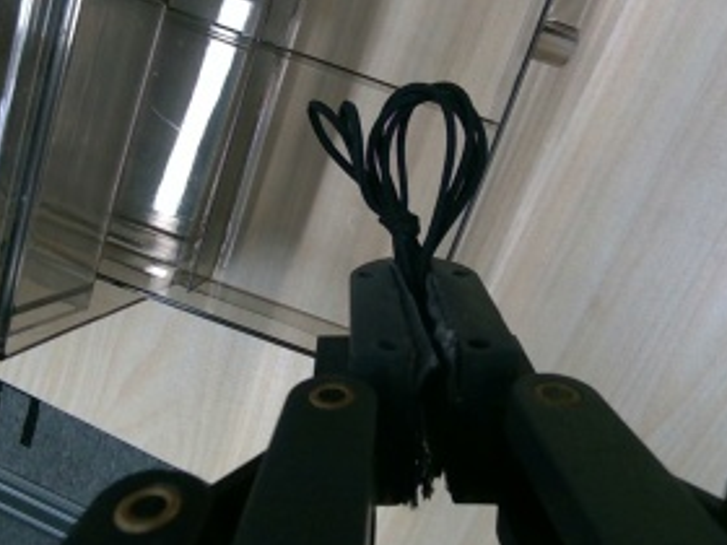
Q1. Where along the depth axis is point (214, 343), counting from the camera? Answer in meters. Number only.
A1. 0.22

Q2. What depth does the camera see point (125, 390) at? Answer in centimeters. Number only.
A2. 23

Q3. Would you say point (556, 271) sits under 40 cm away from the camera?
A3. Yes.

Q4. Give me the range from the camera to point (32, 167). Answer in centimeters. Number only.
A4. 11

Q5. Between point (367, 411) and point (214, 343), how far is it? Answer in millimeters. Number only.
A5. 164

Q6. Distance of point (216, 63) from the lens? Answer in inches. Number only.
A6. 8

